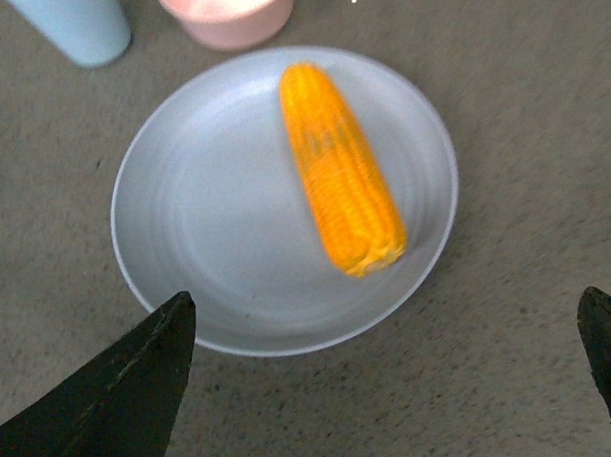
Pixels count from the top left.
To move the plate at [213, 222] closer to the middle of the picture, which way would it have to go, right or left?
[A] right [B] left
[A] right
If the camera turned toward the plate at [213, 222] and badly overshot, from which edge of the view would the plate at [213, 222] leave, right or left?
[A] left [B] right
[B] right
